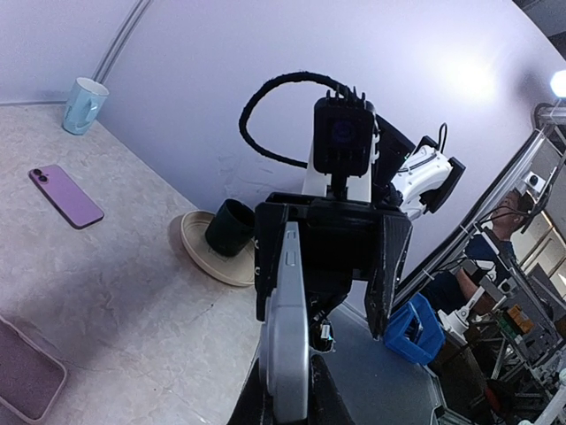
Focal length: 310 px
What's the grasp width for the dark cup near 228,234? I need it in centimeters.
Looks like 8.0 centimeters.
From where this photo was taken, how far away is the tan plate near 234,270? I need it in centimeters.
About 59.6 centimeters.
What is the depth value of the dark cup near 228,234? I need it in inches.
23.1 inches.
